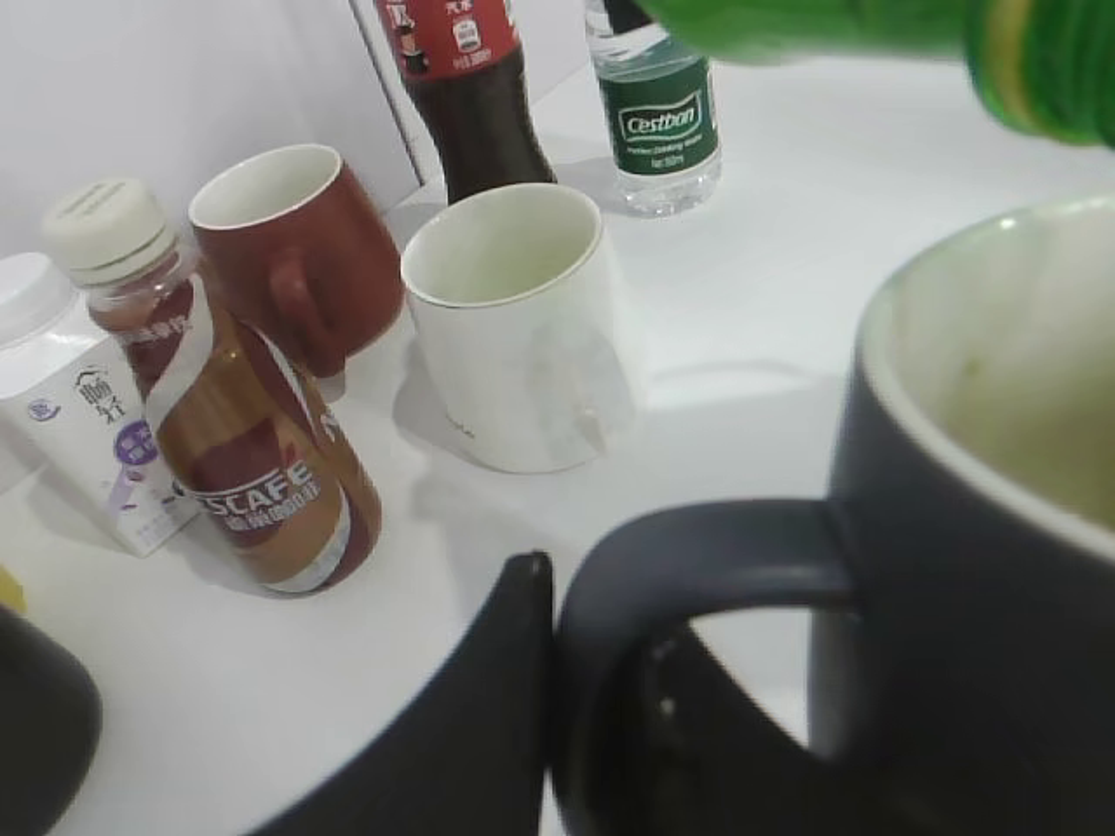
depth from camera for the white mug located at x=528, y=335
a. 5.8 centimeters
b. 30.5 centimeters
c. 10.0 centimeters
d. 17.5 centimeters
b. 30.5 centimeters
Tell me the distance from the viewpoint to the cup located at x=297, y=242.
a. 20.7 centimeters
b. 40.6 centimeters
b. 40.6 centimeters
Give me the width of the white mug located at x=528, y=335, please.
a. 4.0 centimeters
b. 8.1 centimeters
b. 8.1 centimeters
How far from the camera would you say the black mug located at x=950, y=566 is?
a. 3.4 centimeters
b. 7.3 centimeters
b. 7.3 centimeters
